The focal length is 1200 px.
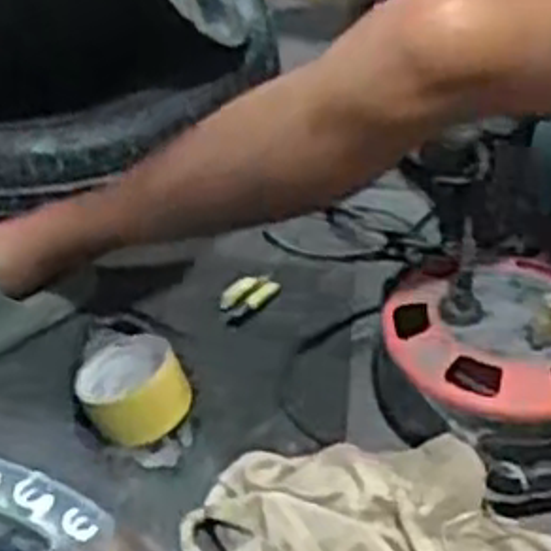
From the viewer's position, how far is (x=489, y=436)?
92.7cm

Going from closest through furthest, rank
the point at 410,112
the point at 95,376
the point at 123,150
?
the point at 410,112 < the point at 95,376 < the point at 123,150

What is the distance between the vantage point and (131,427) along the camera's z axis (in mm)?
986

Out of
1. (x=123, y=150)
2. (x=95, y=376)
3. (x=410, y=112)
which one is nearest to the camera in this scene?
(x=410, y=112)

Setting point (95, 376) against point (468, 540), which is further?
point (95, 376)

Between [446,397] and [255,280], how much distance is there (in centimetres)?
29.8

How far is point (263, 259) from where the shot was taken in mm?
1208

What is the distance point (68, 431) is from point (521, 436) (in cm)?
39.3

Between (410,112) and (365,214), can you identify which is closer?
(410,112)

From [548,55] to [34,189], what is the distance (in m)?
0.51

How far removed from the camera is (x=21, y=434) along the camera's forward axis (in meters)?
1.04

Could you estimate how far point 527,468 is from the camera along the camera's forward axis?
901 millimetres

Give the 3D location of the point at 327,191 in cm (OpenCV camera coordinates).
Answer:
(4.1, -6.6, 94.7)

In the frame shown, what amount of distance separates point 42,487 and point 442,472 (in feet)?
1.17

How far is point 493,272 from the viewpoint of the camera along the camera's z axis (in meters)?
1.02

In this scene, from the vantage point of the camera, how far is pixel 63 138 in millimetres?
1139

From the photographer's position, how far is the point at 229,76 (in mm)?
1211

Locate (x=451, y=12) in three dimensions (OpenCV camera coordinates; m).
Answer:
(0.118, -0.175, 0.798)

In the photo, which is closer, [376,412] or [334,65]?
[334,65]

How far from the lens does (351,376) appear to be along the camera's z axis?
42.13 inches

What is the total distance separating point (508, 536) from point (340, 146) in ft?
1.03

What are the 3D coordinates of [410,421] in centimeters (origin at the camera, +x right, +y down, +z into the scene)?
(11.0, 11.9, 97.4)

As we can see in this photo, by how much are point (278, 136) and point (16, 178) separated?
36.3cm
